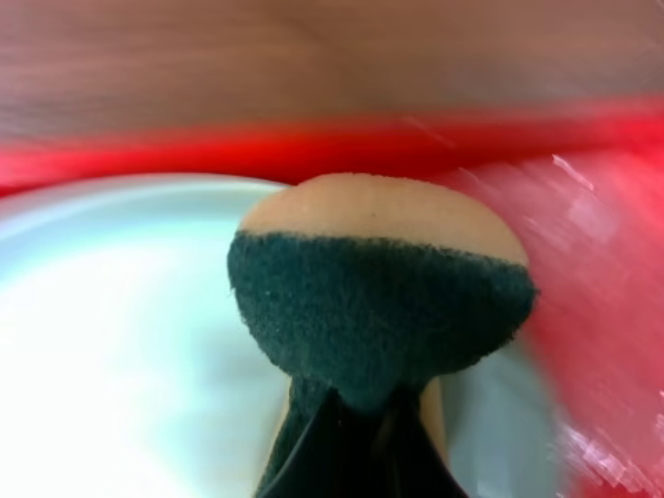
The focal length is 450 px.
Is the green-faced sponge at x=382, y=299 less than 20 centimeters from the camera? yes
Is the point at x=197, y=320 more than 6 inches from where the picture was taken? no
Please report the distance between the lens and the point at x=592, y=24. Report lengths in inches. 5
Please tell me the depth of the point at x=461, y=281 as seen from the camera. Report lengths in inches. 3
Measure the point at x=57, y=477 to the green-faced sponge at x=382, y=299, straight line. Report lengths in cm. 8
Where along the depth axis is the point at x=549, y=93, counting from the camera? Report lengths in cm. 13
